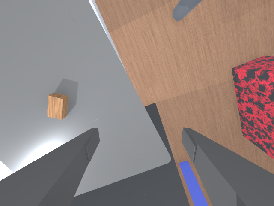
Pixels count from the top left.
Is the block on the gripper's right or left side? Use a full sentence. Answer: For alignment with the block, the direction of travel is left.
What distance is the block from the camera at? Use a full sentence. Answer: From the lens, the block is about 20.5 cm away.
